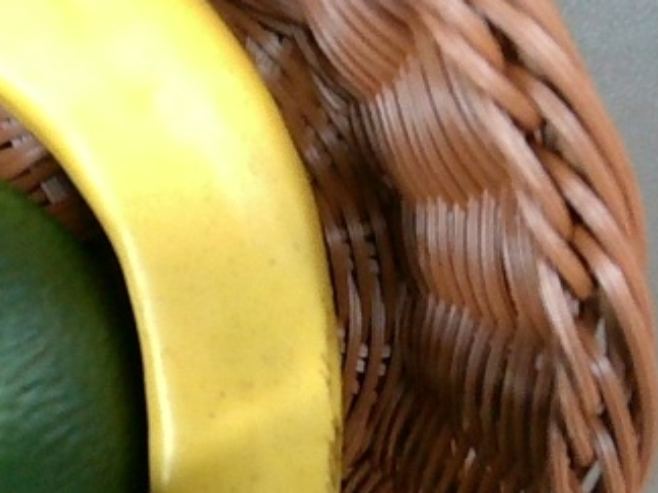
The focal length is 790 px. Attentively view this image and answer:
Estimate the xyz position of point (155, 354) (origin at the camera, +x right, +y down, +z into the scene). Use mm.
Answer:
(-28, 18, 126)

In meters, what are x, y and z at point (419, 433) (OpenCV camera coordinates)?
(0.019, 0.039, 0.162)

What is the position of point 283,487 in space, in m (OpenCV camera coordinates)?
(-0.008, 0.041, 0.129)

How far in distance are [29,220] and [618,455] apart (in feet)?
0.338

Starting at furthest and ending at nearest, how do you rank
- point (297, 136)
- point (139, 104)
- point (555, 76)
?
point (297, 136), point (139, 104), point (555, 76)

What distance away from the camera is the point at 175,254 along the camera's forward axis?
0.411 feet

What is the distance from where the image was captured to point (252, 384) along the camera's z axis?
0.127 metres

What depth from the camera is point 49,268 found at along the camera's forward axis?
0.131 m

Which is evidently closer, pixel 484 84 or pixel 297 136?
pixel 484 84

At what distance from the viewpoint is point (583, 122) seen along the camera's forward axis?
0.104 metres

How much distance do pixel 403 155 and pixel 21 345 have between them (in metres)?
0.073

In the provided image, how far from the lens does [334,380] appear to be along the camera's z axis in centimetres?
13.3

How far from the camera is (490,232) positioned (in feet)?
0.417

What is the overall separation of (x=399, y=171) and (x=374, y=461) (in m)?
0.068

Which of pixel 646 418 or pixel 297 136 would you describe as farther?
pixel 297 136

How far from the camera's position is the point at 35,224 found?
0.444 ft

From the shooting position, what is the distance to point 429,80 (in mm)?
119

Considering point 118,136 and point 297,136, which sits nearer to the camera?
point 118,136

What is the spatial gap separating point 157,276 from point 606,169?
2.69 inches

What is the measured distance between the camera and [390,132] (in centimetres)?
14.3

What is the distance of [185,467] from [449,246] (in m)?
0.060

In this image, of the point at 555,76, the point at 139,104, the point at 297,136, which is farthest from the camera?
the point at 297,136

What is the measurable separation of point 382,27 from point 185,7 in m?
0.031
